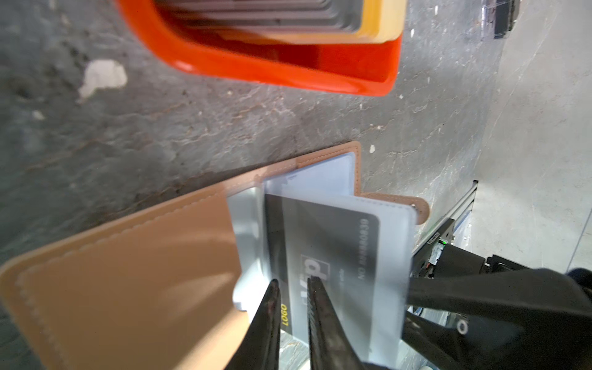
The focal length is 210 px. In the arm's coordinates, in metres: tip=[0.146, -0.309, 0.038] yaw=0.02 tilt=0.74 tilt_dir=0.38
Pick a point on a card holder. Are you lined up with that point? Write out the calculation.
Card holder: pixel (118, 297)
Spot straight below the gripper: (285, 287)
Error right in the image ≈ -0.058 m
Error up in the image ≈ 0.019 m, ignoring height (the point only appears below the landing spot because of the viewpoint)
Image right, in the arm's axes = (cos(yaw), sin(yaw)) = (cos(0.02), sin(0.02)) = (1.000, 0.020)
Image up, in the arm's axes = (-sin(yaw), cos(yaw)) = (-0.020, 1.000)
Move = error right × image right + error up × image up = -0.058 × (1.000, 0.020) + 0.019 × (-0.020, 1.000) = (-0.058, 0.018) m
New position = tip + move = (0.146, -0.309) + (-0.058, 0.018) = (0.088, -0.291) m
Distance to move = √((-0.058)² + 0.018²) = 0.061 m
Lined up (within 0.02 m)? 0.061 ≥ 0.02, so no
